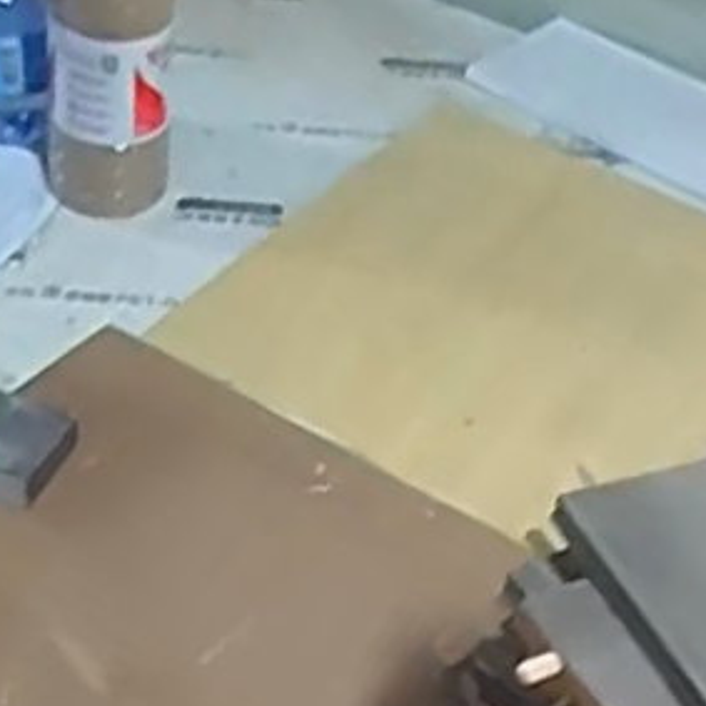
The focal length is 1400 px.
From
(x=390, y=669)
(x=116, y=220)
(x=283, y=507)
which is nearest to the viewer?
(x=390, y=669)

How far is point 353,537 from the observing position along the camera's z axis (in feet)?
2.703

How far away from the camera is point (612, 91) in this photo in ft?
4.258

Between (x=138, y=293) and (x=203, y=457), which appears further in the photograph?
(x=138, y=293)

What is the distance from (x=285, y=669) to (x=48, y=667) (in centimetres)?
12.6

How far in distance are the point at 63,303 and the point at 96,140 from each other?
134 mm

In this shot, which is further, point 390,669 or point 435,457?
point 435,457

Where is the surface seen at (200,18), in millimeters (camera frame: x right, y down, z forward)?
(-140, -303, 1310)

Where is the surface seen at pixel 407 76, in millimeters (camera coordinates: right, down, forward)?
(48, -246, 1296)

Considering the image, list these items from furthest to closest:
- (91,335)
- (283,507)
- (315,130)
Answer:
(315,130) → (91,335) → (283,507)

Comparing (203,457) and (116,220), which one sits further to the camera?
(116,220)

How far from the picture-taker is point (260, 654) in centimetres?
74.4

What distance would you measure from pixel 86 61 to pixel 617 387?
433 mm

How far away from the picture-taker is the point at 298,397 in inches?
35.84

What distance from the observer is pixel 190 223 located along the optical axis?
3.567 ft

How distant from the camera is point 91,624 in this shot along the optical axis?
2.438 feet

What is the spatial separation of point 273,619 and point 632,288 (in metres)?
0.438

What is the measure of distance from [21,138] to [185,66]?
0.581 ft

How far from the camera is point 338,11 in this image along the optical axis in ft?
4.555

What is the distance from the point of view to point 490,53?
134.0cm

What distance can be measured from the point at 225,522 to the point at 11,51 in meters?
0.463

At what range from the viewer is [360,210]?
42.60 inches

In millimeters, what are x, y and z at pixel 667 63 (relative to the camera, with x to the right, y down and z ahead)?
(287, -263, 1348)
